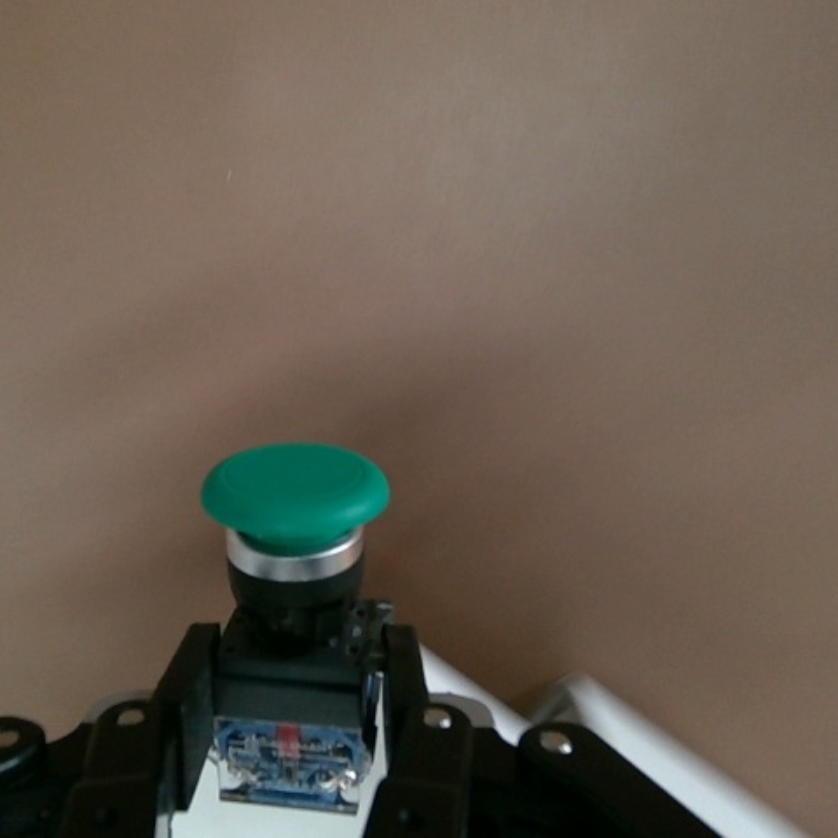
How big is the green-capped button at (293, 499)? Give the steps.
Physical size ≈ 3.9 cm
Endpoints: (201, 499), (388, 499)
Size in the image = 388 - 201 = 187 px
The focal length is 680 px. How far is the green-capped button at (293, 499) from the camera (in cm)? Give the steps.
Distance = focal length · physical size / size in the image = 680 · 3.9 / 187 = 14.2 cm
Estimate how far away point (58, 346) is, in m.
0.372
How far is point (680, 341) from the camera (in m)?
0.343
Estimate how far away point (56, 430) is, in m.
0.383
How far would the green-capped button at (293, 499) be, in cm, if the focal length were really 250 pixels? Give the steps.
Distance = focal length · physical size / size in the image = 250 · 3.9 / 187 = 5.2 cm
